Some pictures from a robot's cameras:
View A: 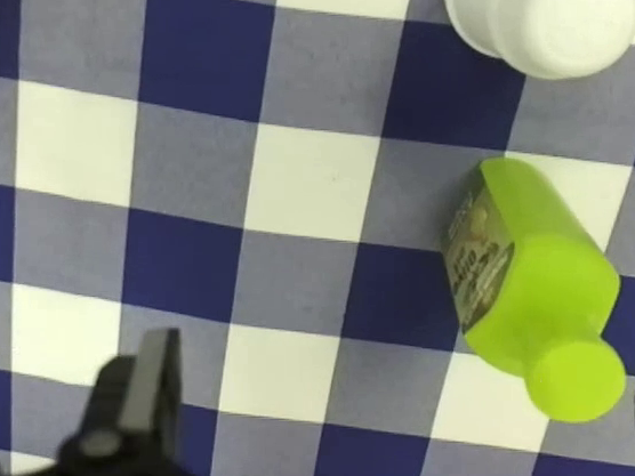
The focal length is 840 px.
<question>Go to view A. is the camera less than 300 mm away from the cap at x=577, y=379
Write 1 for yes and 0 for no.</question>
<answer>1</answer>
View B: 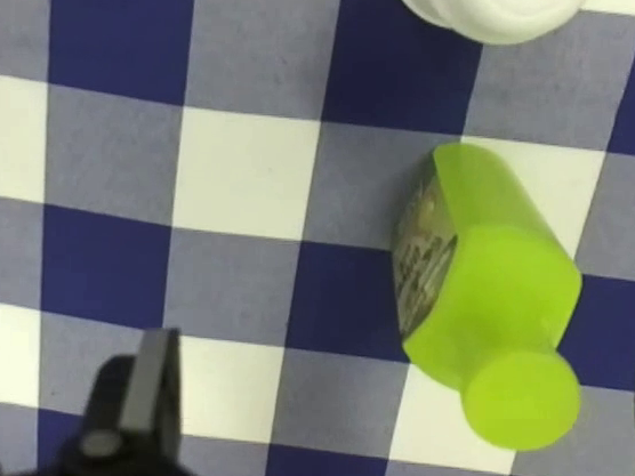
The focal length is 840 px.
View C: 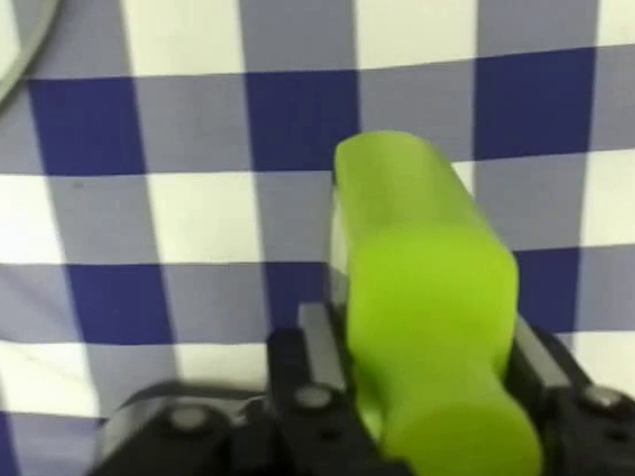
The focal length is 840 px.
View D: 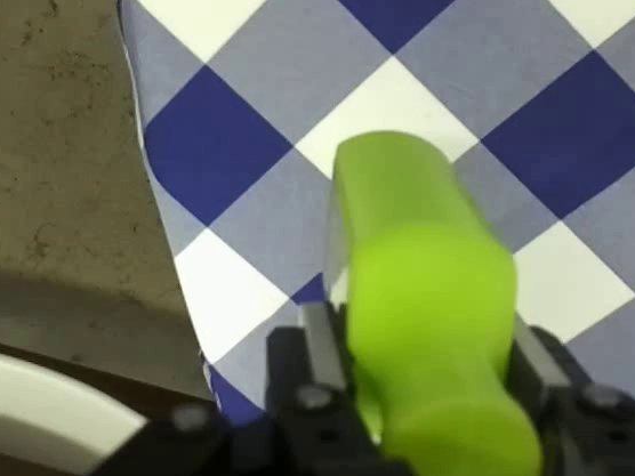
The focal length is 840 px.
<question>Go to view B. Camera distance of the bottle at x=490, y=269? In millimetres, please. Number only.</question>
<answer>189</answer>
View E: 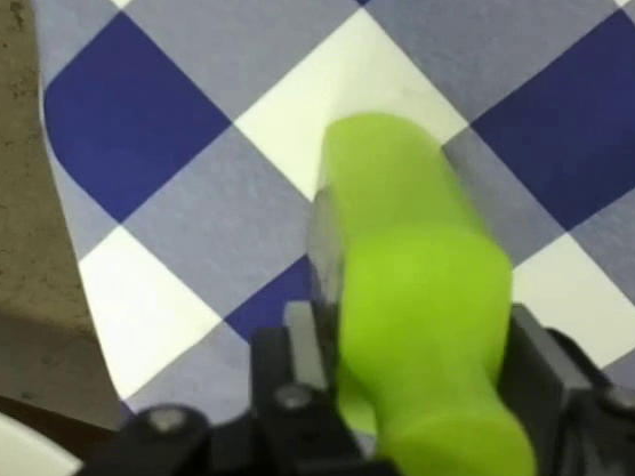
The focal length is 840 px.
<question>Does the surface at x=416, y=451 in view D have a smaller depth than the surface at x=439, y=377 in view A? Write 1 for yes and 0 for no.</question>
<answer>1</answer>
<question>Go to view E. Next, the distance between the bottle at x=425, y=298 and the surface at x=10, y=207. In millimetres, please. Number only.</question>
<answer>944</answer>
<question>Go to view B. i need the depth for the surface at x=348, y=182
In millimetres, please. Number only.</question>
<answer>276</answer>
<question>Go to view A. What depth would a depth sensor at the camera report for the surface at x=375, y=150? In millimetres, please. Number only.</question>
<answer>307</answer>
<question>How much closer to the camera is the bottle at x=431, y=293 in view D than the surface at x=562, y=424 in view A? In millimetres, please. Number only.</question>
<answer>200</answer>
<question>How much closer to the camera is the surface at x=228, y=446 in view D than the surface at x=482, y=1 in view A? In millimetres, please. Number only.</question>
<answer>131</answer>
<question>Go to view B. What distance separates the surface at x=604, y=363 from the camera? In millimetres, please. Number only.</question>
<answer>298</answer>
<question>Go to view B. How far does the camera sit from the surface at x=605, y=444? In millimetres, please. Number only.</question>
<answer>309</answer>
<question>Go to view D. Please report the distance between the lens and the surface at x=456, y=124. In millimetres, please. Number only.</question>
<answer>279</answer>
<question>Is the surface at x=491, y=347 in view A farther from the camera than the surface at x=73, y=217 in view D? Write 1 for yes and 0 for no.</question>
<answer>0</answer>
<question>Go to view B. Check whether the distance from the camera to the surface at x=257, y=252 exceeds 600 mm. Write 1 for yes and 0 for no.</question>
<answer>0</answer>
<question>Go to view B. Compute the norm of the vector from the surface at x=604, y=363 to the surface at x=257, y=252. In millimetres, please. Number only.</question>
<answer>126</answer>
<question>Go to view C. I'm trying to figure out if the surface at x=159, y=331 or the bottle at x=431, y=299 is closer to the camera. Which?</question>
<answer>bottle at x=431, y=299</answer>
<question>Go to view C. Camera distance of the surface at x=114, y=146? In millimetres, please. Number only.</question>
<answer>344</answer>
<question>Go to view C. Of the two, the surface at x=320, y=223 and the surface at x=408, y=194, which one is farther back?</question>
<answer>surface at x=320, y=223</answer>
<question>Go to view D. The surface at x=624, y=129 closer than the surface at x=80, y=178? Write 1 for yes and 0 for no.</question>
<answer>1</answer>
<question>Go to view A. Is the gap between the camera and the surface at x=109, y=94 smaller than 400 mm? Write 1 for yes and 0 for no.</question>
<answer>1</answer>
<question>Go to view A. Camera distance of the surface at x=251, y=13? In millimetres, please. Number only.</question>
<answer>290</answer>
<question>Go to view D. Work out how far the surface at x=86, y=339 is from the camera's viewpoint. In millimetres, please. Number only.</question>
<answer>1181</answer>
